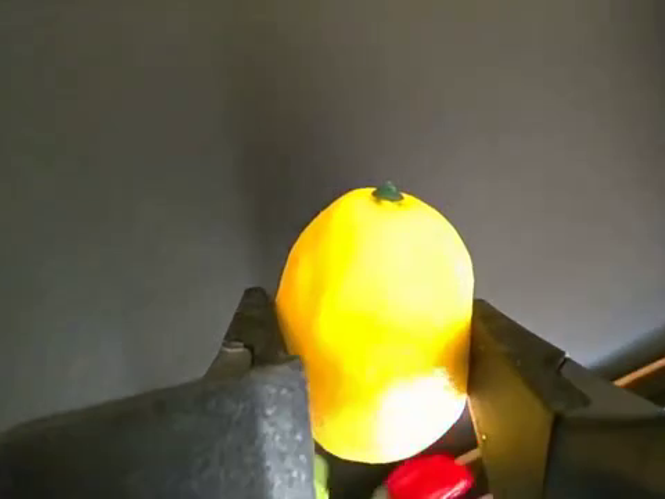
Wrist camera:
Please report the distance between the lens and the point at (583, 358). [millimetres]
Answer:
about 197mm
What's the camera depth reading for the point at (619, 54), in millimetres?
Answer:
about 152mm
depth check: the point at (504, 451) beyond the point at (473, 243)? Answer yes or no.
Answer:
no
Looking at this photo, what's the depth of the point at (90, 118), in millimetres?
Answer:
about 149mm
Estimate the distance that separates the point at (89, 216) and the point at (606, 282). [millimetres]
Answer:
about 203mm
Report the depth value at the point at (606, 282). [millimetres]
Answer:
about 184mm
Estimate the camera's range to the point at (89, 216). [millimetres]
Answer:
about 160mm
